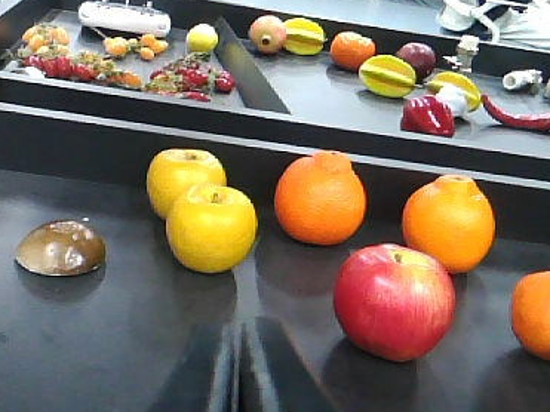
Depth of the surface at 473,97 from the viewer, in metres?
1.29
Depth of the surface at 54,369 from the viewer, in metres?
0.51
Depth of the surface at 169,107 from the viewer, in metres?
0.89
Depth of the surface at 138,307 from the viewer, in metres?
0.60
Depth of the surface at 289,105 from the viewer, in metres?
1.20
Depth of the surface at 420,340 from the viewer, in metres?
0.58
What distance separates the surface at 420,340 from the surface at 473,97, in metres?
0.80
